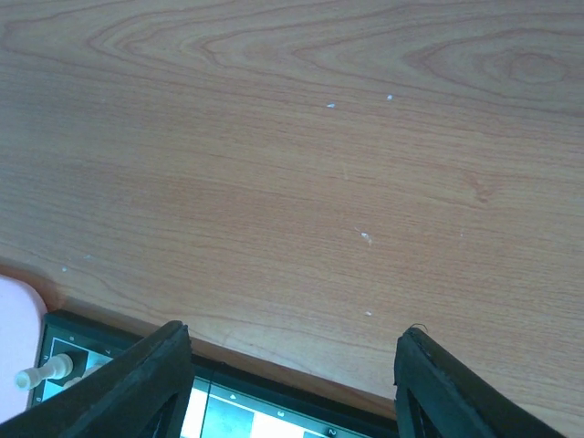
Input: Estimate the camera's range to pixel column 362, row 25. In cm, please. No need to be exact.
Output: 22cm, roughly.
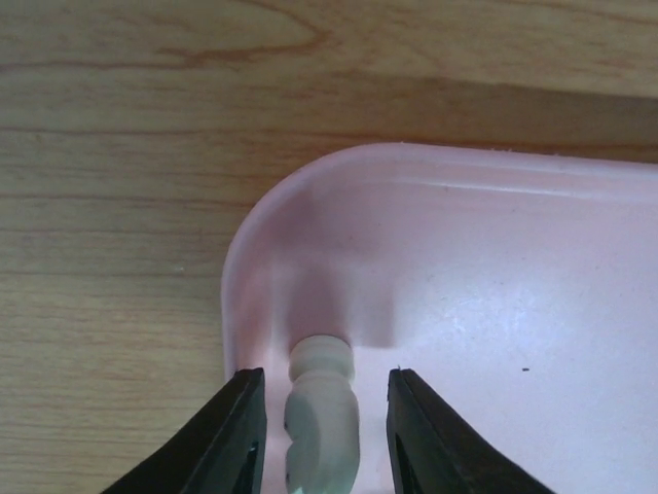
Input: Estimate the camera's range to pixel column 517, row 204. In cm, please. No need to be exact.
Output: 9cm, roughly.
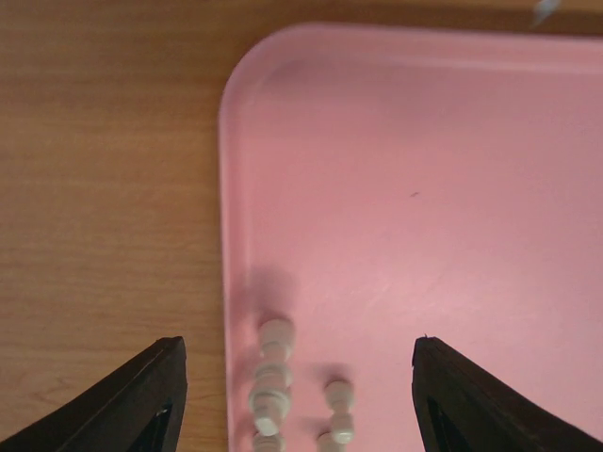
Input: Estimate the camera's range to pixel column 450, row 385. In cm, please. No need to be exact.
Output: 7cm, roughly.
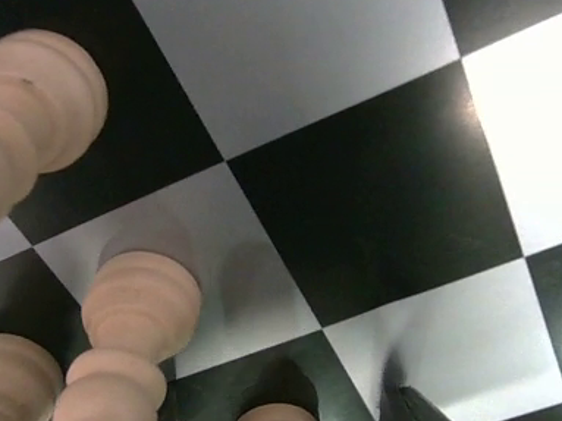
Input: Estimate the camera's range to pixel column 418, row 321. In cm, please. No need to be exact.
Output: 9cm, roughly.
